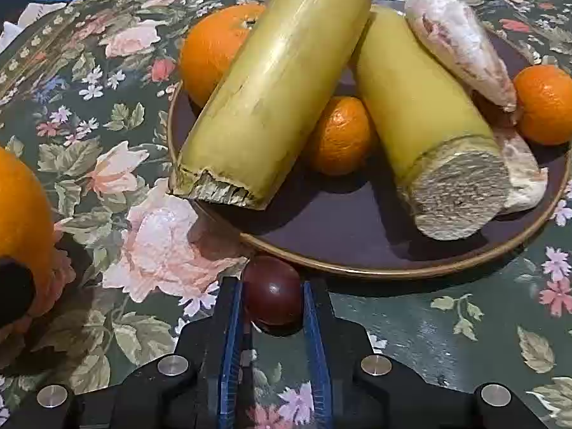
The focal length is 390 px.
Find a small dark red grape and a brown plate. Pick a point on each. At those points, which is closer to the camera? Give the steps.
Small dark red grape: at (274, 300), depth ~ 11.3 cm
Brown plate: at (348, 225), depth ~ 14.2 cm
Comparison: 11.3 < 14.2
Closer to the camera: small dark red grape
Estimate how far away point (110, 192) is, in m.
0.171
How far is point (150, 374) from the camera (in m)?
0.073
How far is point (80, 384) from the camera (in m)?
0.111
